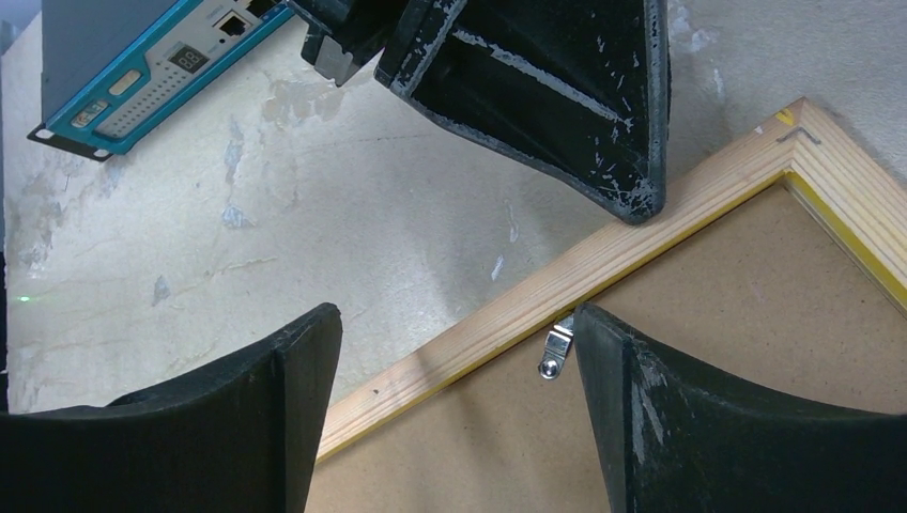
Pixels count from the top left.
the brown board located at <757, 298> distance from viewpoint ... 13.3 centimetres
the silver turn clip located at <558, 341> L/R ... Right
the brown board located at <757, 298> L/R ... Right
